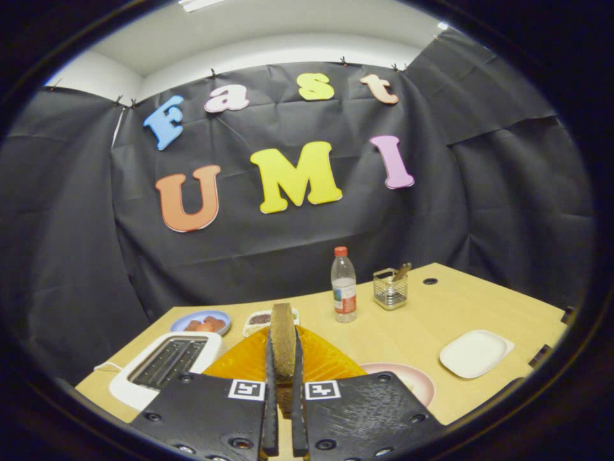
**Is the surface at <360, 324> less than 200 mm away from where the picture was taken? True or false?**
False.

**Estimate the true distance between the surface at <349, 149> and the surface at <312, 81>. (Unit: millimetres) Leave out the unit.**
526

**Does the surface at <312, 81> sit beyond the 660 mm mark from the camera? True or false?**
True.

